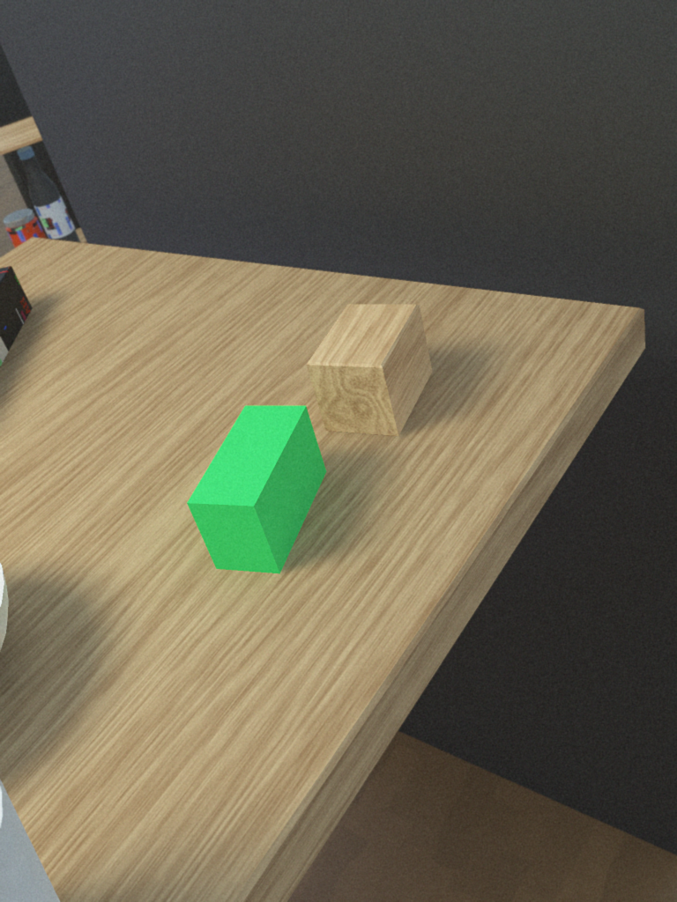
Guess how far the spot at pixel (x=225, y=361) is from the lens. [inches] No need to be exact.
22
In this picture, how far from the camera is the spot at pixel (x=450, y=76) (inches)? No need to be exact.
22
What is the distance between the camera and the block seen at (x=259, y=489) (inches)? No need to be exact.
15
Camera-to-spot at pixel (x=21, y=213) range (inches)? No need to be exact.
78
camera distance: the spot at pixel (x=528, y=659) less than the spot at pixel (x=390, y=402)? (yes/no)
No.
